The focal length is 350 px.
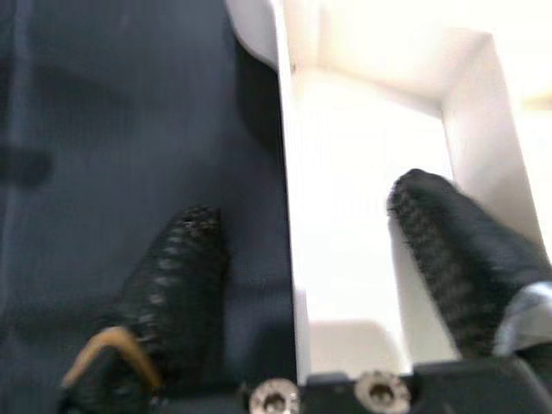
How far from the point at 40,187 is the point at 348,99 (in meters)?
0.109

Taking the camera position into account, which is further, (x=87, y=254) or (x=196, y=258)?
(x=87, y=254)

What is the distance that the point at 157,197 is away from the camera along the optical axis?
117 millimetres

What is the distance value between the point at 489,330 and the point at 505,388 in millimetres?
12

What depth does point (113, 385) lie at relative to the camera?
60mm

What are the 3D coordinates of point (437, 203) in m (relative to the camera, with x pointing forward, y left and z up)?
(0.081, -0.037, 0.000)

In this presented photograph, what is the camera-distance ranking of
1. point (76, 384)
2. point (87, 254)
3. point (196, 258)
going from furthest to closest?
point (87, 254)
point (196, 258)
point (76, 384)

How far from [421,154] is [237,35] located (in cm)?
8.3

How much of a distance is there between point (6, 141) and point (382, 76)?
13.7 centimetres

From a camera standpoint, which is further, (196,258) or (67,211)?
(67,211)

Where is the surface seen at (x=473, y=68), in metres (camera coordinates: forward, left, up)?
(0.127, -0.071, 0.049)

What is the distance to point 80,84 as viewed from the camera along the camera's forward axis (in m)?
0.131

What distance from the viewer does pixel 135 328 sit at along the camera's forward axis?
0.062 metres

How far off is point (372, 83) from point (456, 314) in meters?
0.093

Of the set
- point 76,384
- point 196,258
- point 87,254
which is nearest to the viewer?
point 76,384

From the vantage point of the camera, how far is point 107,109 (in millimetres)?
128

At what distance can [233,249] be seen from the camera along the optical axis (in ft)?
0.366

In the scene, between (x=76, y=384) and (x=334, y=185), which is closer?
(x=76, y=384)

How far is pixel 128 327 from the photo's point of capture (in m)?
0.061

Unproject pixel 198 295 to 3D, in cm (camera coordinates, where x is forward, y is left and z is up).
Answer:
(7.8, 1.7, -2.0)

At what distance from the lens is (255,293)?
107mm

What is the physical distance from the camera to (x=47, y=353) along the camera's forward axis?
98 millimetres
